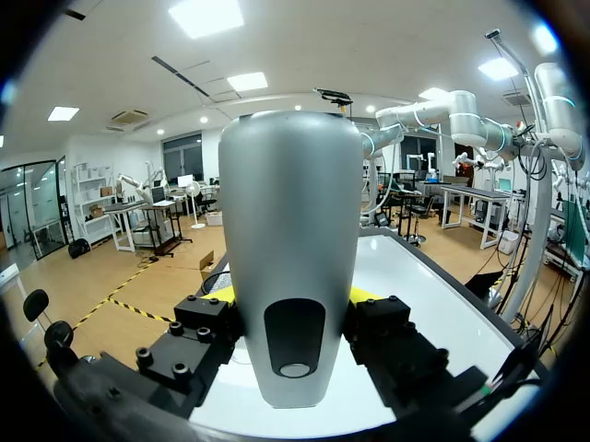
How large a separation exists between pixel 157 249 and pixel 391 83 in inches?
189.75

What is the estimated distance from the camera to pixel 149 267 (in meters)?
1.969

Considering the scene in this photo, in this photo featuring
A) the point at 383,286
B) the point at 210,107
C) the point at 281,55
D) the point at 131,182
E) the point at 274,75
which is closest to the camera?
the point at 383,286

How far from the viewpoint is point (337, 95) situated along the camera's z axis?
1.434 meters

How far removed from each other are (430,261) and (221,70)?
3.148 metres

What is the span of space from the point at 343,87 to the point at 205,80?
251.6cm

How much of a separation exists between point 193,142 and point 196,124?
0.889 meters

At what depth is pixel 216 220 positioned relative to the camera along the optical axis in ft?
12.541

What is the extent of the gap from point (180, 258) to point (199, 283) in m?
0.813

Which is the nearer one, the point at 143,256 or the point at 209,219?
the point at 143,256

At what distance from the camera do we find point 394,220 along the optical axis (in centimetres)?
303.3

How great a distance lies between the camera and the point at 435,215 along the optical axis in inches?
140.29

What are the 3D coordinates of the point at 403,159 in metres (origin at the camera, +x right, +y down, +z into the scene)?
(3.211, -1.637, 4.974)

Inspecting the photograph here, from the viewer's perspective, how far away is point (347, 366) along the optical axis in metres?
0.213

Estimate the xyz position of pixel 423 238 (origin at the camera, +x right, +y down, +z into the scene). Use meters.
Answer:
(1.911, 0.343, 2.427)

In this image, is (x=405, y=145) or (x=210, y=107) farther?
(x=405, y=145)

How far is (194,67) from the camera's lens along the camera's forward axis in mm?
1813

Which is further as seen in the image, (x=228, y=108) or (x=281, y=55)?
(x=228, y=108)

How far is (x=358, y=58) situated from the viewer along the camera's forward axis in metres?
1.982

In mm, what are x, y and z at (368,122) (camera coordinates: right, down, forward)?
(2112, -2678, 4875)

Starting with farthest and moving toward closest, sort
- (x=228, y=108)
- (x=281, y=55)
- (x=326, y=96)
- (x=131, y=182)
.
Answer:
1. (x=228, y=108)
2. (x=131, y=182)
3. (x=281, y=55)
4. (x=326, y=96)

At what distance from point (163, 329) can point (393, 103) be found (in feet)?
17.620

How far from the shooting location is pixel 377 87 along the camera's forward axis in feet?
9.747
